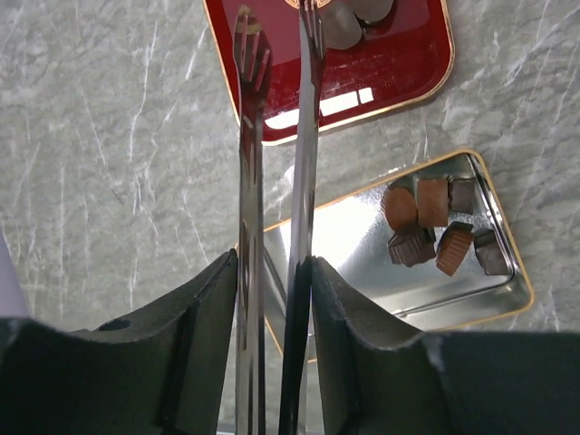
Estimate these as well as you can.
How far back from the lens is the point at 466,16?
0.246 metres

How far back from the lens is the point at 198,322?
0.087 metres

How far back from the lens is the point at 487,375?
0.031 metres

How far back from the lens is the point at 520,287?
0.246 metres

How far back from the lens is the point at 491,201?
0.261 metres

How far back from the lens is the point at 34,283?
0.446 metres

Work out how far the point at 436,101 is from the camera's viewpoint.
0.263 metres

Measure how far the point at 198,322 and the point at 487,375 are from each other.
0.069 metres

